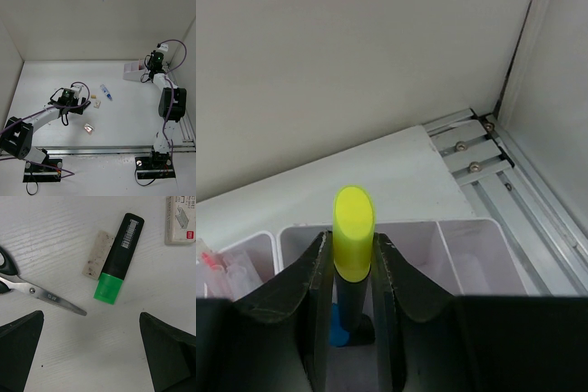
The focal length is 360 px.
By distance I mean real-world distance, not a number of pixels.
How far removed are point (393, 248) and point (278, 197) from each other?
0.253m

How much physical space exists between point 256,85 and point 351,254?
19.9 cm

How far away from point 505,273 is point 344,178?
17.4 cm

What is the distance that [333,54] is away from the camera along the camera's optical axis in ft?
0.904

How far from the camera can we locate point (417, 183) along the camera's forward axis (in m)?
0.360

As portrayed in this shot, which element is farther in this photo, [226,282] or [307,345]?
[226,282]

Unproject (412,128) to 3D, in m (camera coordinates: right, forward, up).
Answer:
(0.021, 0.391, 0.073)

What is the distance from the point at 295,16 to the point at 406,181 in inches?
7.24

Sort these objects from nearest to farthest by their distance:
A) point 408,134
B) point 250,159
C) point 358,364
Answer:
point 358,364 < point 250,159 < point 408,134

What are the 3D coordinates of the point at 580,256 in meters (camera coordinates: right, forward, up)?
(0.177, 0.359, -0.057)

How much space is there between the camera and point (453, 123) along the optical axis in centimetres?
41.6

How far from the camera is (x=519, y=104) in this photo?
408 mm

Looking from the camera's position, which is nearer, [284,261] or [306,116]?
[284,261]

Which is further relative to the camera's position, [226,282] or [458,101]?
[458,101]

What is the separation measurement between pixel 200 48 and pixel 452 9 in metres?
0.196

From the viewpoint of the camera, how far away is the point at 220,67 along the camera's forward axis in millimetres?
240

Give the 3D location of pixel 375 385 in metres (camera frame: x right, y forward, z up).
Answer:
(-0.013, 0.268, -0.142)

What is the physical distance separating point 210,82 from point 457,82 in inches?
9.50

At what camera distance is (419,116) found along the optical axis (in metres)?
0.396

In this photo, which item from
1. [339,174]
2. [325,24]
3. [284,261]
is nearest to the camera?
[284,261]

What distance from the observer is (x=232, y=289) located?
7.62 inches

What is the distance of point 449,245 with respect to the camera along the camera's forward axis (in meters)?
0.290

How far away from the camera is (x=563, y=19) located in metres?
0.312
